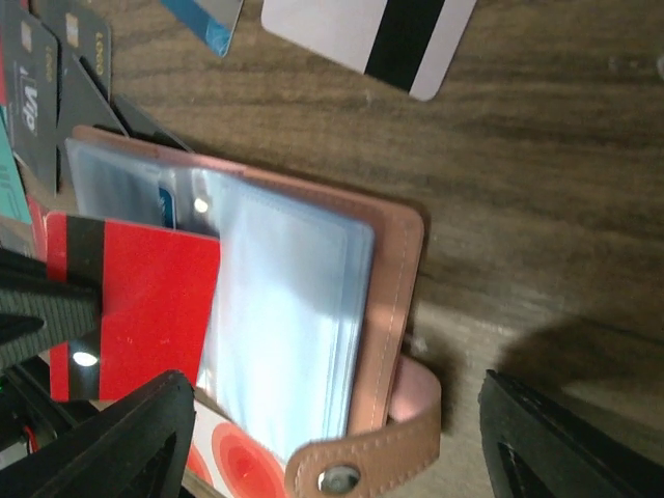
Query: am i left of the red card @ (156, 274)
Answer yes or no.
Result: no
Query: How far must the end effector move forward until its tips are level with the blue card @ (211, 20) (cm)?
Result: 6.2 cm
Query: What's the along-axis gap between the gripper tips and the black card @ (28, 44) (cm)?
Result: 13.5 cm
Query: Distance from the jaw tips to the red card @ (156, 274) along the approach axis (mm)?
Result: 51 mm
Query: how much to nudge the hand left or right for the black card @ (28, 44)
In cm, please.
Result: 14.3 cm left
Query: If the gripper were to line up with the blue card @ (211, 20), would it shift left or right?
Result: left
